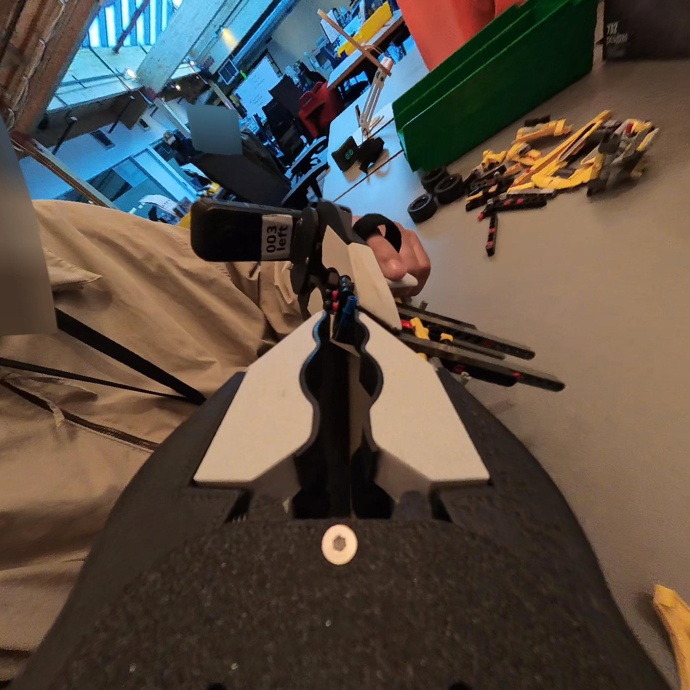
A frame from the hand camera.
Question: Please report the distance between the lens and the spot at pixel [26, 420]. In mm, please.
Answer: around 246 mm

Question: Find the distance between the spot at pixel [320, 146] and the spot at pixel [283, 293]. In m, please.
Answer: around 1.43 m

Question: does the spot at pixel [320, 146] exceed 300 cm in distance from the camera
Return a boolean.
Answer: false

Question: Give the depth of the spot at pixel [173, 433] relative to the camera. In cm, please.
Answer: around 7 cm

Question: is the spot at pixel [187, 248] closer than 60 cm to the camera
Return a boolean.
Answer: true

